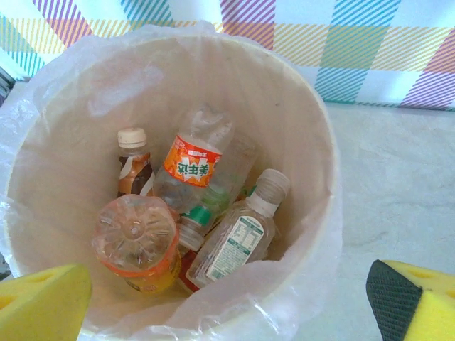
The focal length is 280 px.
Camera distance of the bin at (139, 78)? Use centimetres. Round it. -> about 30 cm
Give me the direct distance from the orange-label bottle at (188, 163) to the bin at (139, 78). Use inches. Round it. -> about 4 in
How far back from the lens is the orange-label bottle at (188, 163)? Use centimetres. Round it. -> about 29 cm
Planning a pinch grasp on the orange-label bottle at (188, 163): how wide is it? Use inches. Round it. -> about 2 in
